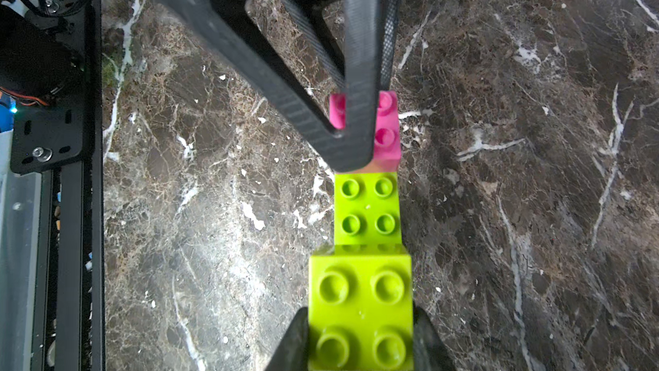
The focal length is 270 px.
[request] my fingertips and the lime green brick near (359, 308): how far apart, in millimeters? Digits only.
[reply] 20
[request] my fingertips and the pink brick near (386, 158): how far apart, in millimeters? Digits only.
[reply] 59
